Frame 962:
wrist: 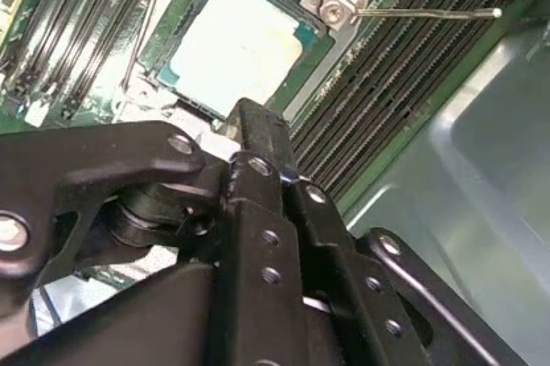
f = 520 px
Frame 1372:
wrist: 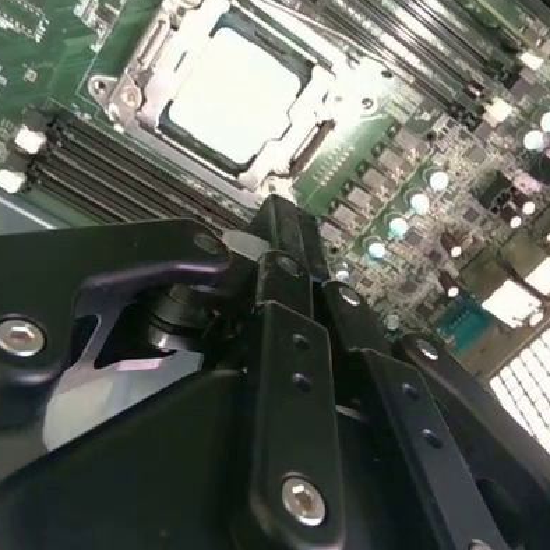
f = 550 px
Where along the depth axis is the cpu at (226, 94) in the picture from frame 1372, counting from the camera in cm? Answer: 22.2 centimetres
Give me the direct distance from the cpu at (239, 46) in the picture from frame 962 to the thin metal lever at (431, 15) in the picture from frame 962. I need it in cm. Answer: 7.8 centimetres
